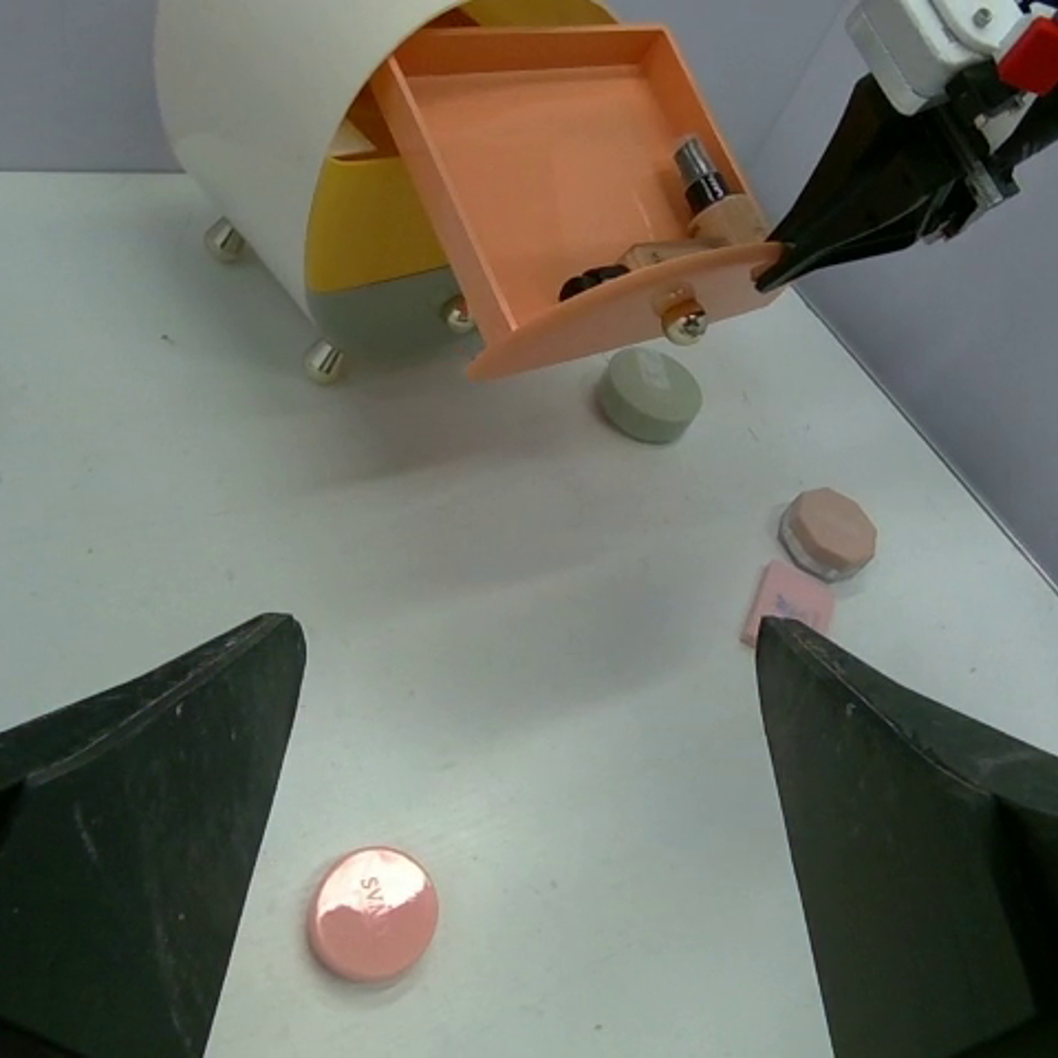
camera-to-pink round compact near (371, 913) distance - 37.5 cm
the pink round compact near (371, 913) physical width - 5.5 cm
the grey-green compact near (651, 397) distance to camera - 63.3 cm
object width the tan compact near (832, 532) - 6.7 cm
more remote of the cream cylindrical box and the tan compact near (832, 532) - The tan compact
